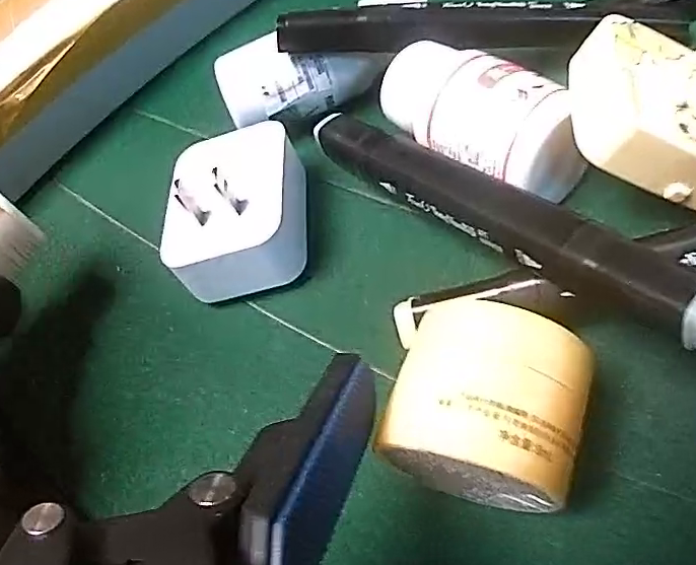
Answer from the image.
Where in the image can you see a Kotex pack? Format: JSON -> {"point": null}
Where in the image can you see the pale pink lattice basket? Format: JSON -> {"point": null}
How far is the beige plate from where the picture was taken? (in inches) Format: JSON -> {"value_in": null}
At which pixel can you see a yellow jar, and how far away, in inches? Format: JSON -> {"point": [492, 404], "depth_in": 4}
